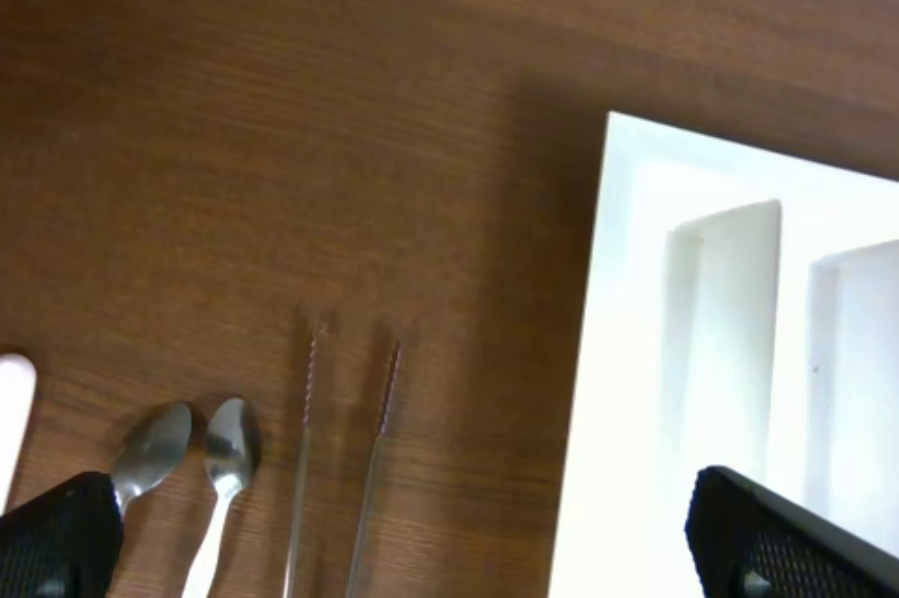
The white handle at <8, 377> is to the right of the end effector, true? No
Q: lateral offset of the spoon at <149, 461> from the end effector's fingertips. Left: 114mm
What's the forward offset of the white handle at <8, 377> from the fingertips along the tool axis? Roughly 154mm
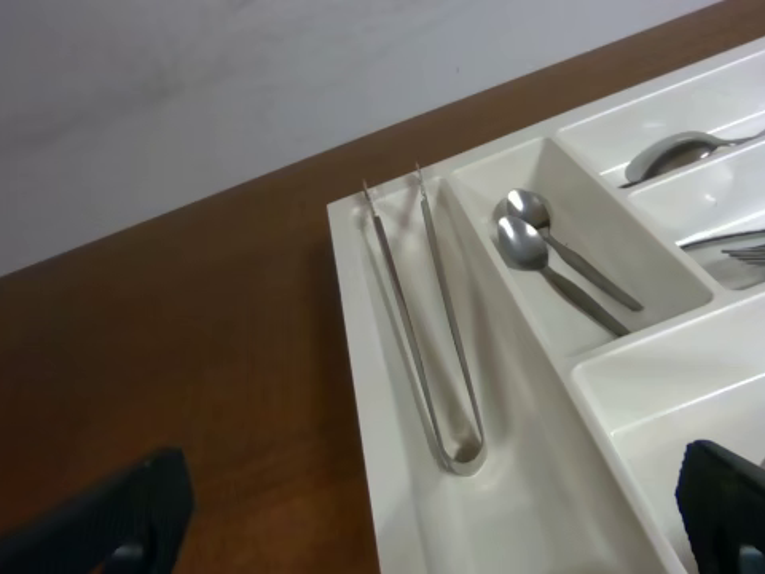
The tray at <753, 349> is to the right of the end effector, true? Yes
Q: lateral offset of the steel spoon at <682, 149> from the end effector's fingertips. Right: 182mm
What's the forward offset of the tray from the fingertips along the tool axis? Roughly 136mm
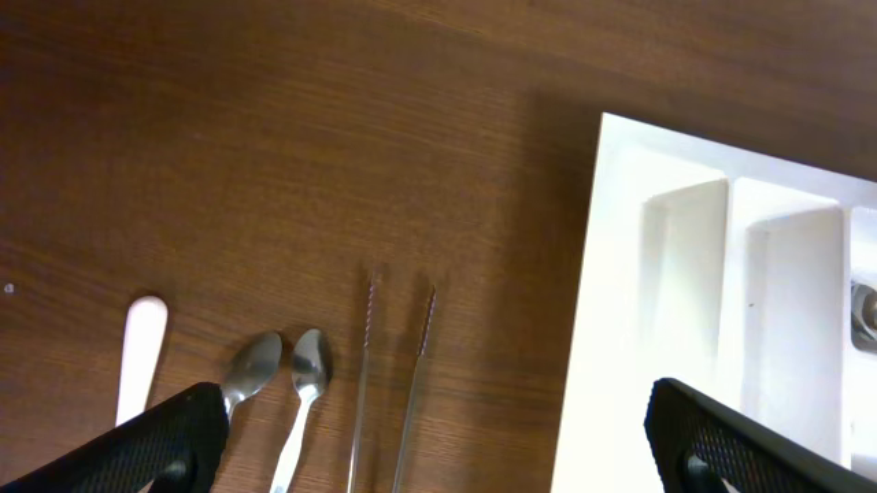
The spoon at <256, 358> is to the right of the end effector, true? No
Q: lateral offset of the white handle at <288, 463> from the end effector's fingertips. Left: 91mm
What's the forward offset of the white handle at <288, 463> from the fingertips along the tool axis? Roughly 111mm
